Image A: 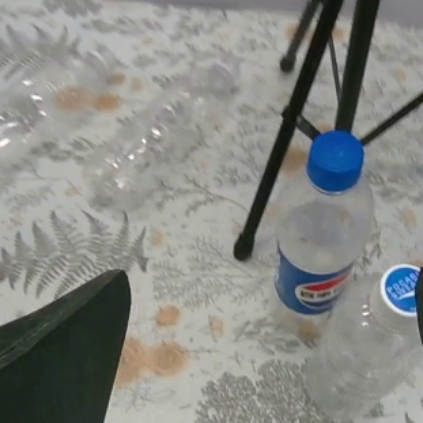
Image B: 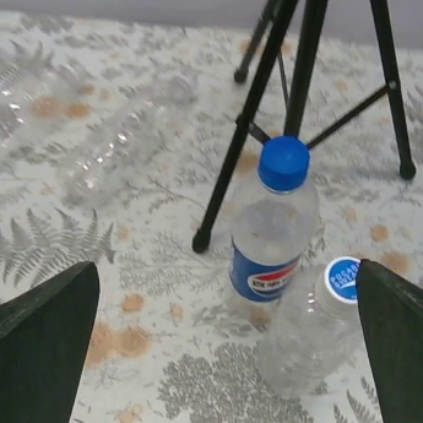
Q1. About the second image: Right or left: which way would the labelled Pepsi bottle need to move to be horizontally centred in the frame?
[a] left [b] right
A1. a

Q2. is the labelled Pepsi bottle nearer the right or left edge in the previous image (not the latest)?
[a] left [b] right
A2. b

